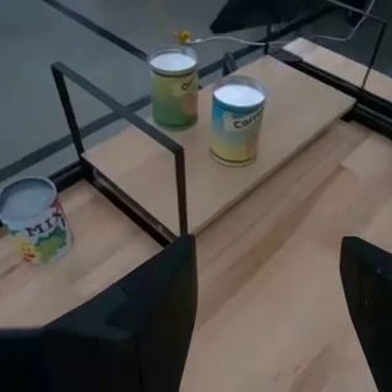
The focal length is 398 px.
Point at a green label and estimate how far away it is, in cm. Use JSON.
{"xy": [174, 87], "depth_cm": 52.9}
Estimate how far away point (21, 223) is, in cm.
41.2
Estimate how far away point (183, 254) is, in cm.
9.1
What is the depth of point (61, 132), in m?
1.901
